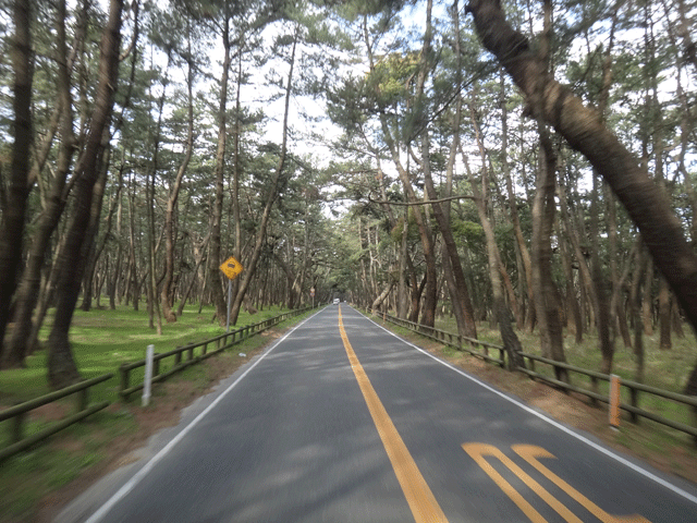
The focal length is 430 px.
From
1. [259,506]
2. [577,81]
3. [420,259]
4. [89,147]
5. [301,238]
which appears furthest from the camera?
[301,238]

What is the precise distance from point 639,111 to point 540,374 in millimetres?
8828

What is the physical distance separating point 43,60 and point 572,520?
51.4 ft

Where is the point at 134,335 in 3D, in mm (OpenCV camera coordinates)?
(-9241, 3174, 18438)

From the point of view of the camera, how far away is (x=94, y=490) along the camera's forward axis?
419 cm

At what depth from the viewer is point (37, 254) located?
8.27m

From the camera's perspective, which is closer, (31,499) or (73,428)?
(31,499)

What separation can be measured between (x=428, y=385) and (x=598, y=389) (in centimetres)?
348

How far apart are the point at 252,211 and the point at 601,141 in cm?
3155

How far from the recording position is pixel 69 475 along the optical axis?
14.7 feet

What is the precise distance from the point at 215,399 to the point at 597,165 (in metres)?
7.75

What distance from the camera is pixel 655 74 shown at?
34.9 ft

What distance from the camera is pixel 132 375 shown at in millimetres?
9672

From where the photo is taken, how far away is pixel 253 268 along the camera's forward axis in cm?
2386

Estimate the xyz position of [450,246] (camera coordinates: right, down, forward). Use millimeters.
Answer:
(3894, -562, 16328)

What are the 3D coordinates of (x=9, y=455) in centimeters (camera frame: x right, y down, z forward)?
(-364, 209, 459)

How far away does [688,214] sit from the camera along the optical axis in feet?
76.3

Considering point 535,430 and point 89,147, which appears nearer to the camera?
point 535,430

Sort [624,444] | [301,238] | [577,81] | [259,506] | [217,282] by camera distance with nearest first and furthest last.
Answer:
[259,506] < [624,444] < [577,81] < [217,282] < [301,238]

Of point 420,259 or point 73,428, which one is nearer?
point 73,428

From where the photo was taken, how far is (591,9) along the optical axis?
7.44 metres

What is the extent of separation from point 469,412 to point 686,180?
10.4 m

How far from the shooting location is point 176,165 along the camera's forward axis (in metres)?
24.6
